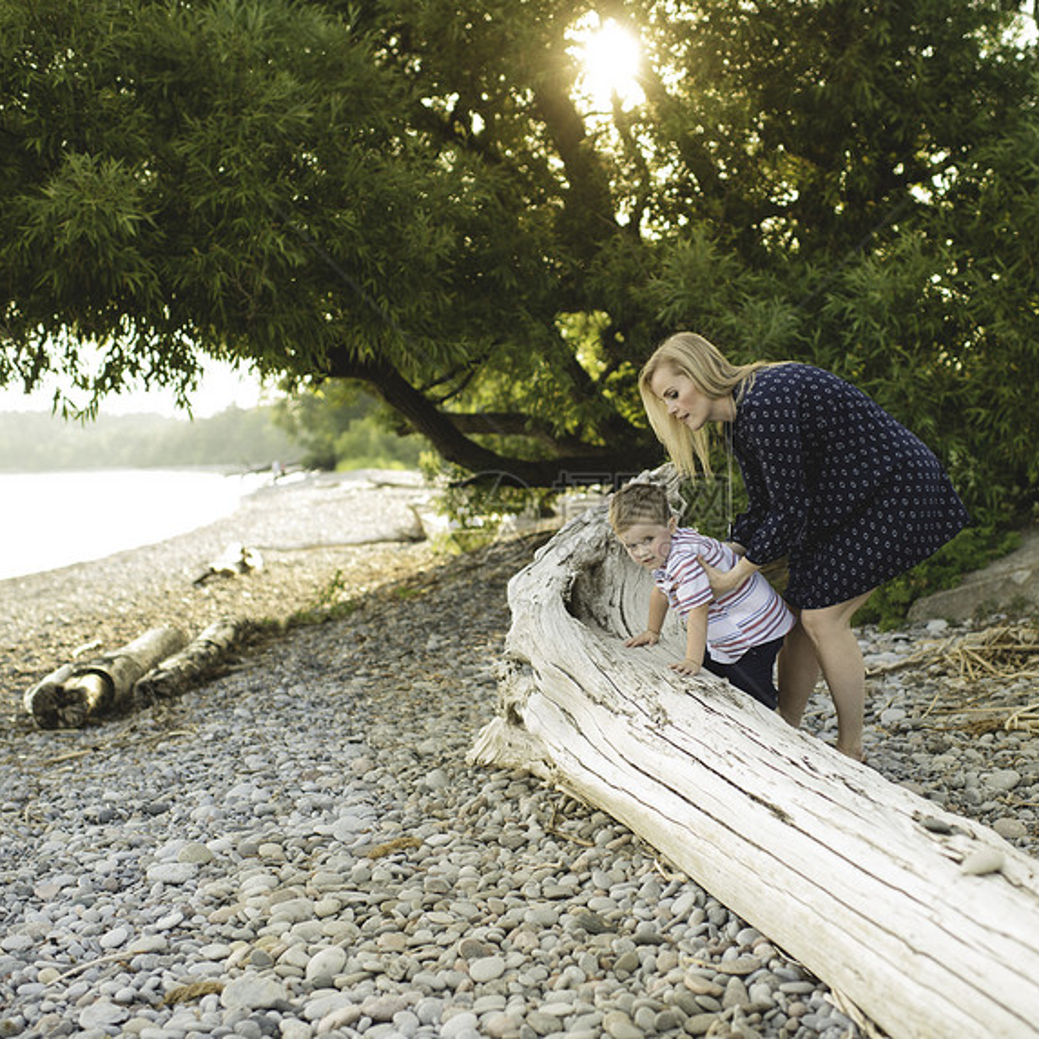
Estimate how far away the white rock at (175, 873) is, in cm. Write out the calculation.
Endpoints: (146, 873), (197, 873)
True size ≈ 19.4 cm
Apparent size = 197 - 146 = 51 px
Focal length ≈ 980 px
Depth = focal length * true size / apparent size = 980 * 19.4 / 51 = 372.8 cm
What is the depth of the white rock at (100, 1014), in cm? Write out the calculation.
Endpoints: (78, 1021), (127, 1009)
True size ≈ 14.5 cm
Apparent size = sqrt((127 - 78)^2 + (1021 - 1009)^2) = 50 px
Depth = focal length * true size / apparent size = 980 * 14.5 / 50 = 284.2 cm
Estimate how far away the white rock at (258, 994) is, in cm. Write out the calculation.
Endpoints: (220, 993), (287, 994)
True size ≈ 19.5 cm
Apparent size = sqrt((287 - 220)^2 + (994 - 993)^2) = 67 px
Depth = focal length * true size / apparent size = 980 * 19.5 / 67 = 285.2 cm
